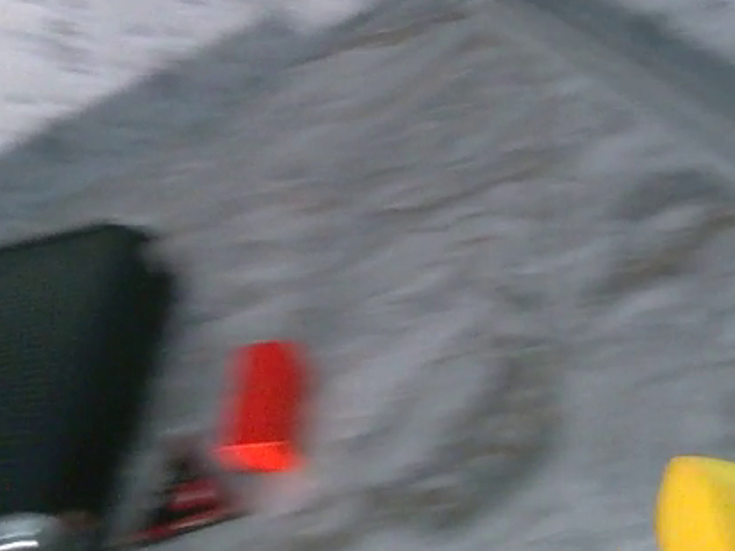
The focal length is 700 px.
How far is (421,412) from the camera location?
1.150ft

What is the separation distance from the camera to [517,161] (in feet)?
1.433

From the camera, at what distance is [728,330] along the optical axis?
0.328m

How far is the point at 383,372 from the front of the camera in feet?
1.218

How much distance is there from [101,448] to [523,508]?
20.7cm

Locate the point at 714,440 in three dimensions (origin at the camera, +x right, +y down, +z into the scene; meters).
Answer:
(0.141, 0.067, 0.301)

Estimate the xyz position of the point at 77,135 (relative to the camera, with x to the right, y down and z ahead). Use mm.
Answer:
(-258, -125, 595)

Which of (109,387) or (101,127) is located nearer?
(109,387)

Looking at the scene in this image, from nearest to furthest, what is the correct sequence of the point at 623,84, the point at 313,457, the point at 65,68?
the point at 313,457, the point at 623,84, the point at 65,68

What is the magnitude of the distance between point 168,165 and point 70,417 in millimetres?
276

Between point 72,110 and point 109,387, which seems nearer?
point 109,387

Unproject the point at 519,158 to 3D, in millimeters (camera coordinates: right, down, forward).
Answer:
(94, -73, 438)

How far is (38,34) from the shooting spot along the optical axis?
20.94 inches

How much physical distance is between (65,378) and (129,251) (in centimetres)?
8.8

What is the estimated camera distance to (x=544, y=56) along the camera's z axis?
49.4 centimetres

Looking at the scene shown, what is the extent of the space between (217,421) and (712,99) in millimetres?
348

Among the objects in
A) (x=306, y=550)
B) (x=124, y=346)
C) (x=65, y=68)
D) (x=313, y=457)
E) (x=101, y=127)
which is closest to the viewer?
(x=306, y=550)

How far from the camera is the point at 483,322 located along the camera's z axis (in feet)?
1.219

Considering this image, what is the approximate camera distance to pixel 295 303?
1.384ft

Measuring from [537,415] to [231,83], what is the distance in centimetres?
43.1

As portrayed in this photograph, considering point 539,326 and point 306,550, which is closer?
point 306,550

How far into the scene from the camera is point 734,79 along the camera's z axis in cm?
44.5

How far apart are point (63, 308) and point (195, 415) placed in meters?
0.098
